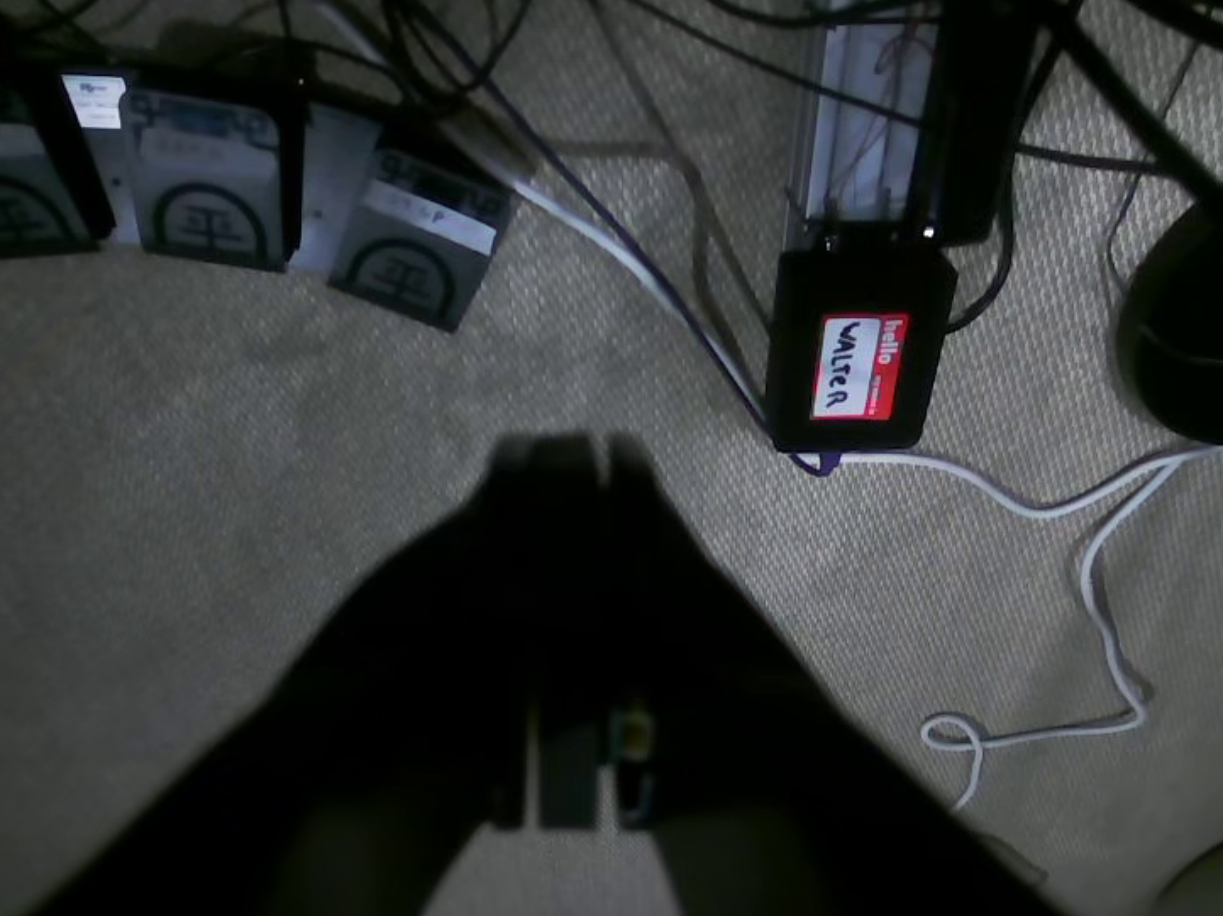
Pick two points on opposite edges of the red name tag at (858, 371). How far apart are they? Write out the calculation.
Physical span ≈ 7.0 cm
Edges: (852, 421), (867, 313)
Apparent span = sqrt((867 - 852)^2 + (421 - 313)^2) = 109 px
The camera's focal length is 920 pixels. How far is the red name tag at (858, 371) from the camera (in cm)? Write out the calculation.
Distance = focal length * physical span / apparent span = 920 * 7.0 / 109 = 59.1 cm
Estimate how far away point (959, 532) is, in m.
0.82
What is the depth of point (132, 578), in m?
0.82
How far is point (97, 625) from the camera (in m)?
0.86
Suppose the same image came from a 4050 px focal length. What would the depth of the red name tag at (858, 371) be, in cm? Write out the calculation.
Distance = focal length * physical span / apparent span = 4050 * 7.0 / 109 = 260.1 cm
